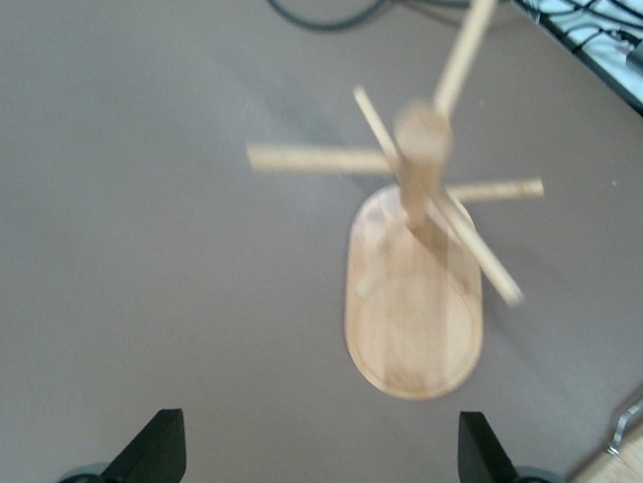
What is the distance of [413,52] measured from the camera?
1.639 feet

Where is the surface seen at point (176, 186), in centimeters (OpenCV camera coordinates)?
(-16.0, -6.1, 53.3)

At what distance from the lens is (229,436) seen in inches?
19.75

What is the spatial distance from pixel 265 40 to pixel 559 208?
36.4 centimetres

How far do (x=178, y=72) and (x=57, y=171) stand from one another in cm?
18.1

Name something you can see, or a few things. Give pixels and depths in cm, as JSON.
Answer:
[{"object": "mug tree", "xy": [417, 282], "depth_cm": 47.5}]

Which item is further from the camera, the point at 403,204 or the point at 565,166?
the point at 565,166

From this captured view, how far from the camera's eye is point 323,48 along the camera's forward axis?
0.517m

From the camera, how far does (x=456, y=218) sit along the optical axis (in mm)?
244

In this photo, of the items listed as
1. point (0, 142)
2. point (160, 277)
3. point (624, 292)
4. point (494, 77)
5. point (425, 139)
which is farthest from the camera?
point (0, 142)

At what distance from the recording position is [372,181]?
49.7cm

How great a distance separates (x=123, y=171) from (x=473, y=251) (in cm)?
44.0

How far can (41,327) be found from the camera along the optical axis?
0.547 meters

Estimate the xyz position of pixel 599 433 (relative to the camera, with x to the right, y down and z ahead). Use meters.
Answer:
(0.278, 0.192, 0.439)

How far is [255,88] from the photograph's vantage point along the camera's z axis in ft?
1.725

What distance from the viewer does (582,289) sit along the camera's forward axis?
1.485 ft

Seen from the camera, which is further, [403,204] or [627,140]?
[627,140]

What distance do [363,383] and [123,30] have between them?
480mm
